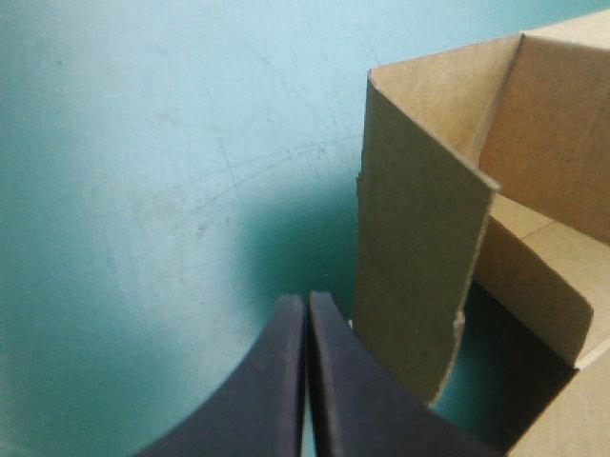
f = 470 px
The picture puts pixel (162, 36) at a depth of 34.5 cm.
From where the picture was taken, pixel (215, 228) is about 31.8 cm away.
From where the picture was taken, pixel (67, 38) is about 32.0 cm away.
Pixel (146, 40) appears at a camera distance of 33.9 cm.
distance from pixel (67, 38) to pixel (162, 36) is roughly 6.3 cm
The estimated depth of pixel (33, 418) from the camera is 25.5 cm.
